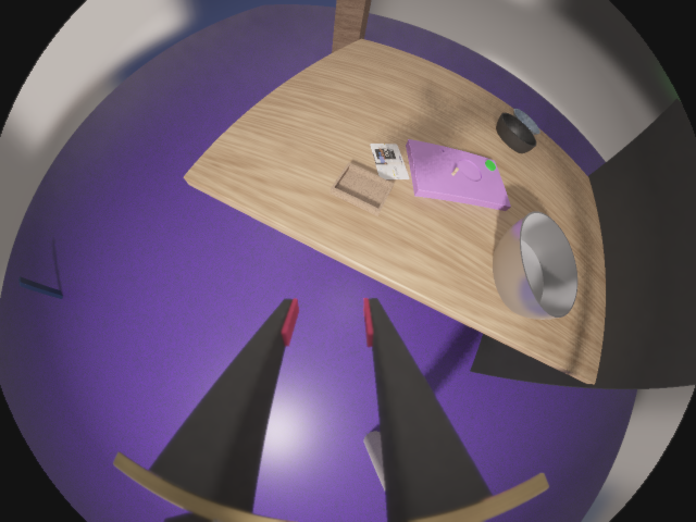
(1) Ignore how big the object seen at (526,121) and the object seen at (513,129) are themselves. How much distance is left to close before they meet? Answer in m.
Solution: 0.037
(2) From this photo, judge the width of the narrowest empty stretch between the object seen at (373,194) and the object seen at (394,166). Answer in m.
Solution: 0.007
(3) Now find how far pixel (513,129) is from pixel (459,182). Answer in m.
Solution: 0.404
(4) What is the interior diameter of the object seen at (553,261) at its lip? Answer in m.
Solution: 0.172
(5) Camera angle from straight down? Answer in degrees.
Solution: 18
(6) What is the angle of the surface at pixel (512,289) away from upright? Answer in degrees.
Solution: 7
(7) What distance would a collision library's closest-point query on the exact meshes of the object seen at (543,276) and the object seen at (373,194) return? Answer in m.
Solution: 0.201
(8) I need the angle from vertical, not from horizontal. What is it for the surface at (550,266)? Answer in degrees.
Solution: 14
